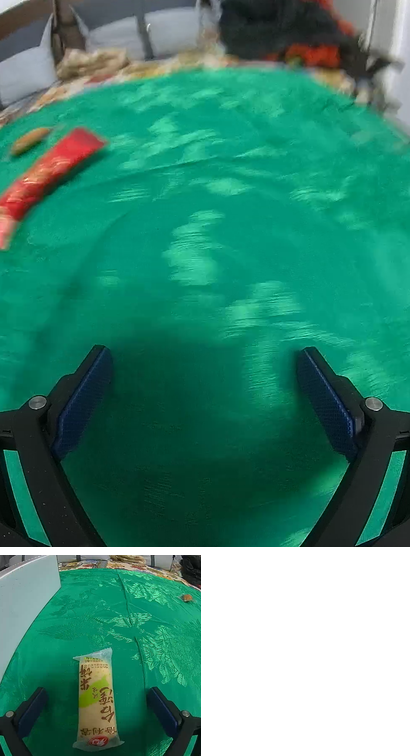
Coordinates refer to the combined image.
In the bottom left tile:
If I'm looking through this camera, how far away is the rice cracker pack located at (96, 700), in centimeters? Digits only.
10.2
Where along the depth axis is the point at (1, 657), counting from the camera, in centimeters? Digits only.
11.6
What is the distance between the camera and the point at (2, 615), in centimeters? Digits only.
10.6
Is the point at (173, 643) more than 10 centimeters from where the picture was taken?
Yes
